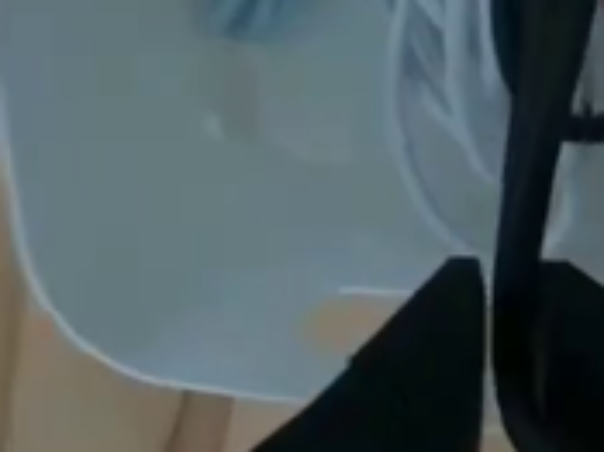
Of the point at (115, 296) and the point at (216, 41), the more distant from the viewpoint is the point at (216, 41).
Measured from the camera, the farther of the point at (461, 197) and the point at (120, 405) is the point at (120, 405).
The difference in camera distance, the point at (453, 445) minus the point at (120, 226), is -100 mm.
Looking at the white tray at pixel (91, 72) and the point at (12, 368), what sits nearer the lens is the white tray at pixel (91, 72).
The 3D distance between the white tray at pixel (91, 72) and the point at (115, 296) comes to 40 mm.
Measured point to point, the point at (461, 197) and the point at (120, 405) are 139 mm apart.
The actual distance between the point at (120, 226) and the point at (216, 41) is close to 49 mm.
